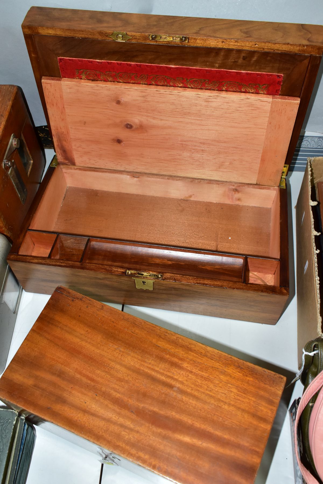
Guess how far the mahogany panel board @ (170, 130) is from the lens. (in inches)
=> About 37.0 inches
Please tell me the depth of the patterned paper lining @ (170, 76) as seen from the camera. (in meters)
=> About 0.884 meters
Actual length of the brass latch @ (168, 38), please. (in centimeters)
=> About 5.1 centimeters
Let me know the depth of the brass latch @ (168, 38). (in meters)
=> About 0.830 meters
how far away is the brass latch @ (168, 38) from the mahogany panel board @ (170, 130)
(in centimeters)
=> About 14.9 centimeters
